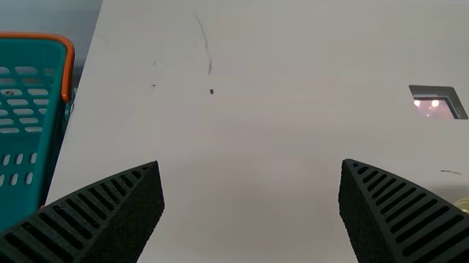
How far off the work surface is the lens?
10.2 inches
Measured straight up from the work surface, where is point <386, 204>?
6.8 inches
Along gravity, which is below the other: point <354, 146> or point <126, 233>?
point <354, 146>
